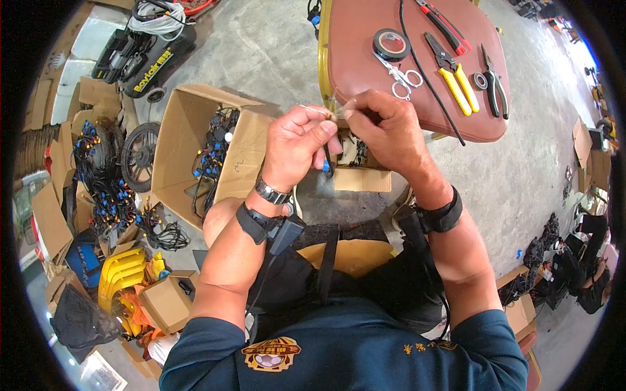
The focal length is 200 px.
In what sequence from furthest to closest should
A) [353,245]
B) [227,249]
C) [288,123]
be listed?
1. [353,245]
2. [227,249]
3. [288,123]

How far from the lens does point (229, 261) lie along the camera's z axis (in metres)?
0.276

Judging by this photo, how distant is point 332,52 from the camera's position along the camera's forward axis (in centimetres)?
26.4

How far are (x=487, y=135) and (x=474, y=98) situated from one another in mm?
74

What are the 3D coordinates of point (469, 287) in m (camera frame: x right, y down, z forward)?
(0.228, 0.134, 0.216)

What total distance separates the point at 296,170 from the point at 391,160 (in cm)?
11.8

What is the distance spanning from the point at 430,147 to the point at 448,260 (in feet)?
1.910

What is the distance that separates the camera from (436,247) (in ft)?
0.857

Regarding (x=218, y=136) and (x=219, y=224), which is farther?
(x=218, y=136)

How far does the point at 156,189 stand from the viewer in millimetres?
581

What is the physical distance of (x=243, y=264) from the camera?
0.287 meters

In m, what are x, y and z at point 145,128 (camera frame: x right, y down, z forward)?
(-0.901, -0.370, 0.704)

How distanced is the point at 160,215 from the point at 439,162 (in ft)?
5.010

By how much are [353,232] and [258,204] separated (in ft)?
1.772

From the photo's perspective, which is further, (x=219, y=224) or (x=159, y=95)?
(x=159, y=95)

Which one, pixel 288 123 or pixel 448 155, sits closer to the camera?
pixel 288 123

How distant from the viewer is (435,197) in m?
0.228

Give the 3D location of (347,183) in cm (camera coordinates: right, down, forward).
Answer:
(9.7, -5.1, 64.8)

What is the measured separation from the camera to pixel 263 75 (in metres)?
0.689

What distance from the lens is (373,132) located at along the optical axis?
0.709ft

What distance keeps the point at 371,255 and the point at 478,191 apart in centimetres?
63.0

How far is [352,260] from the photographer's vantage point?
512mm

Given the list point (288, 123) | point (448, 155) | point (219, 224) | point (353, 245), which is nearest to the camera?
point (288, 123)
